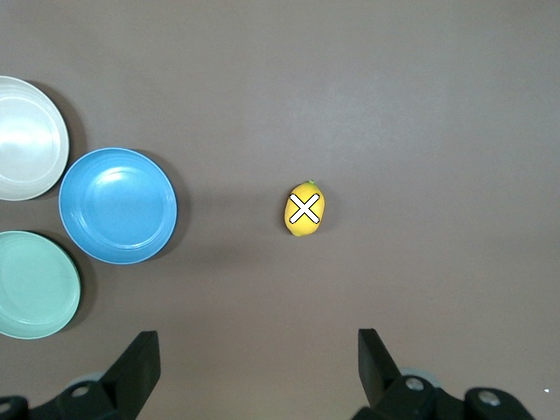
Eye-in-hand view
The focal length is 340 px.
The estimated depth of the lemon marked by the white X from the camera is 51.0 cm.
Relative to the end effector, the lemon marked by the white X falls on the right.
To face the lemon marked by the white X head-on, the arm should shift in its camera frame up.
